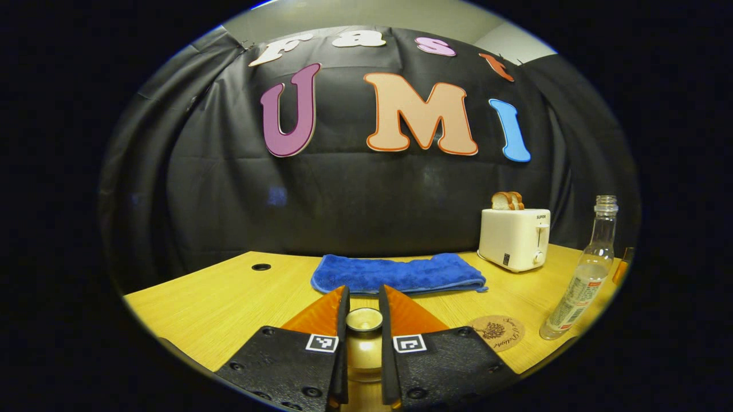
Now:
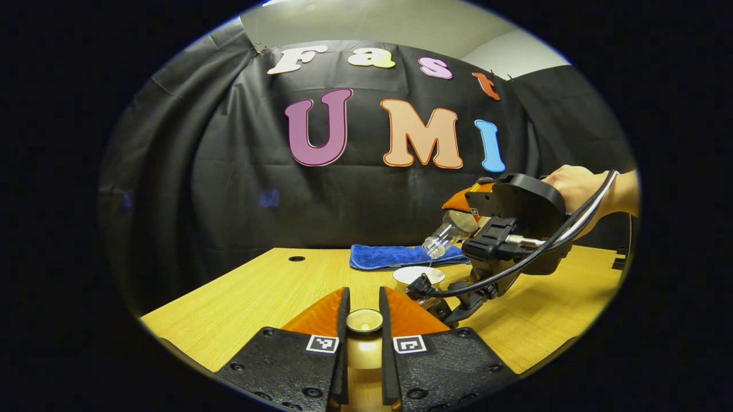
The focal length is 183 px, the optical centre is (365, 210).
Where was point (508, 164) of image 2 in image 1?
[534, 153]
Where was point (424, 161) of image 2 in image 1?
[424, 145]
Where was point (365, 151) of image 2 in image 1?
[346, 135]
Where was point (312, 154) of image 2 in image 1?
[283, 142]
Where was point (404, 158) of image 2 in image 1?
[396, 141]
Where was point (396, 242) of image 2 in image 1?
[387, 252]
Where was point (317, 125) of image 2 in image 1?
[289, 109]
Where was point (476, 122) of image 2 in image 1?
[491, 101]
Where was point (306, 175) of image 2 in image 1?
[280, 169]
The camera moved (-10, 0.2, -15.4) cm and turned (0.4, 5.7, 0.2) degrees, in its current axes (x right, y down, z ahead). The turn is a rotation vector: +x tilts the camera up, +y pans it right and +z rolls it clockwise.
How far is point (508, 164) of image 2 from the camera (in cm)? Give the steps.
In image 1: (534, 153)
Lens distortion: too large to triangulate
Depth by eye ≈ 66.8 cm
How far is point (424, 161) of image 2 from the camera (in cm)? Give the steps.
In image 1: (424, 145)
Lens distortion: too large to triangulate
Depth by eye ≈ 62.7 cm
